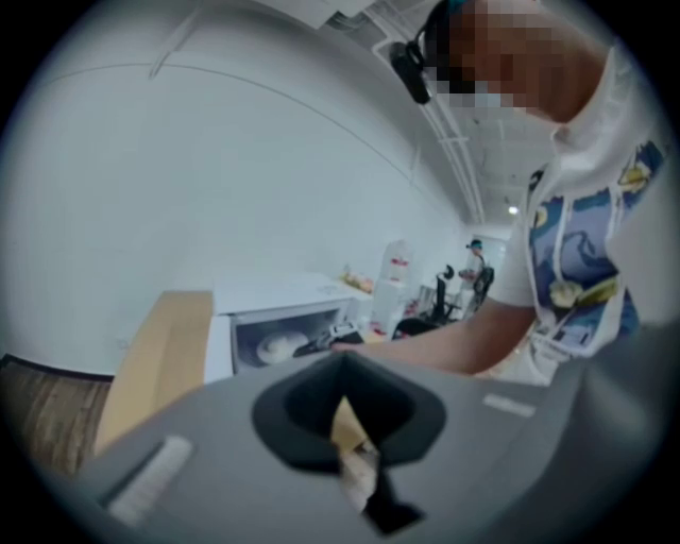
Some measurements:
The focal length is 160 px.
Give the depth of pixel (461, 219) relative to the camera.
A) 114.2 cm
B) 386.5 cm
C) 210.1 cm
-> B)
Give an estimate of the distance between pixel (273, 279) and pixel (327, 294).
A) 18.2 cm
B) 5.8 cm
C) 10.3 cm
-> A)
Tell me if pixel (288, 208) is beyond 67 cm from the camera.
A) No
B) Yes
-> B)
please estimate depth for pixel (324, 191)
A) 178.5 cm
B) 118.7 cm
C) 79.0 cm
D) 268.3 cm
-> B)
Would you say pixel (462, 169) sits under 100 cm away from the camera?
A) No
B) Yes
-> A)
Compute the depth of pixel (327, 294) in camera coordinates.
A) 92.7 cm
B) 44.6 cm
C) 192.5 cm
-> B)
